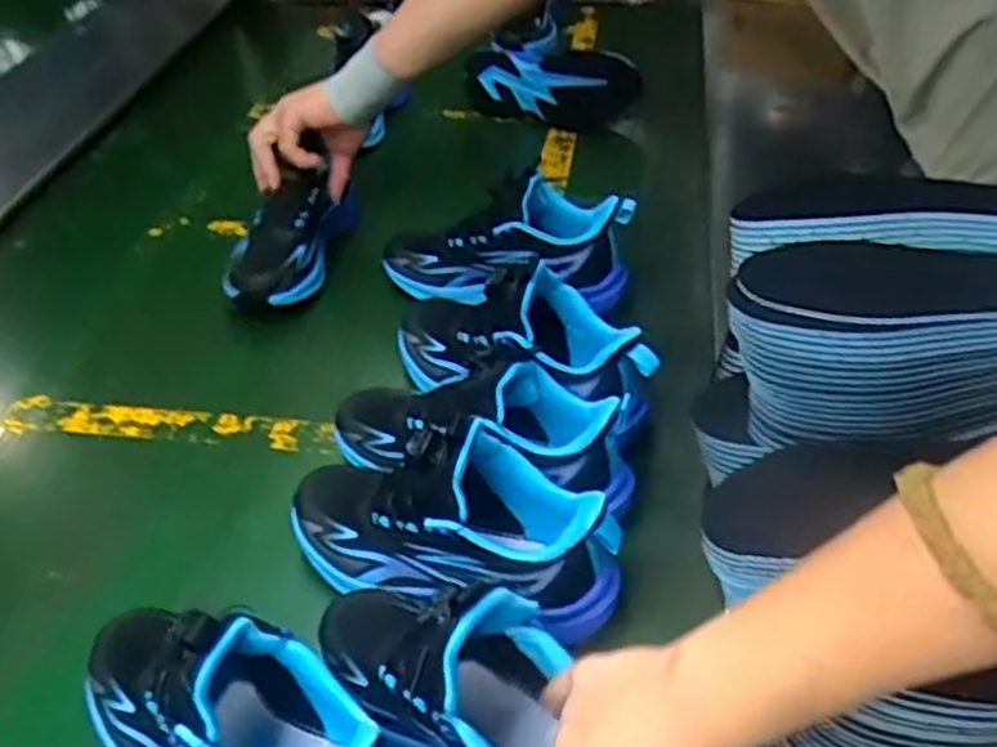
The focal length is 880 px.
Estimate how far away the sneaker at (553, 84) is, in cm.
113.0
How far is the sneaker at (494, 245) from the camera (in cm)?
81.9
